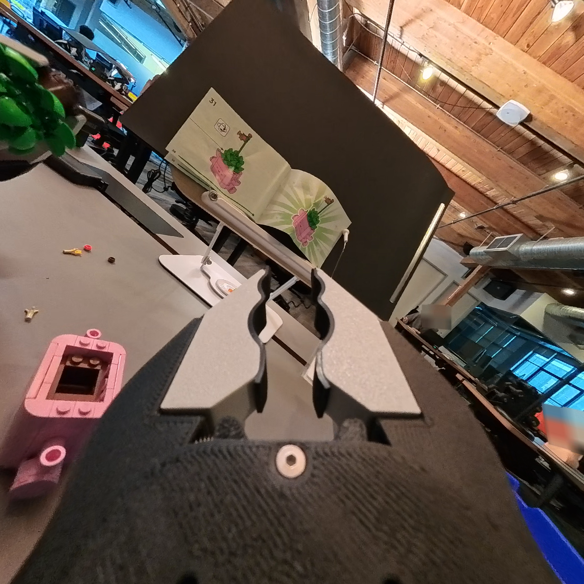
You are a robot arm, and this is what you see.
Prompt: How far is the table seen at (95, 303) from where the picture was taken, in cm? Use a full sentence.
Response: From the viewpoint of this photo, the table seen at (95, 303) is 24.0 centimetres away.

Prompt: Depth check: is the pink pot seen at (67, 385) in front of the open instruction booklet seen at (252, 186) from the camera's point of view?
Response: yes

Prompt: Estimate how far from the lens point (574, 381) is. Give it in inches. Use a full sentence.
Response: The depth of point (574, 381) is 196.1 inches.

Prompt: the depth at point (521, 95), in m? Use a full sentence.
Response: The camera sees point (521, 95) at a depth of 2.419 metres.

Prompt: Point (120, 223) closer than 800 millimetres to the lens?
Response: yes

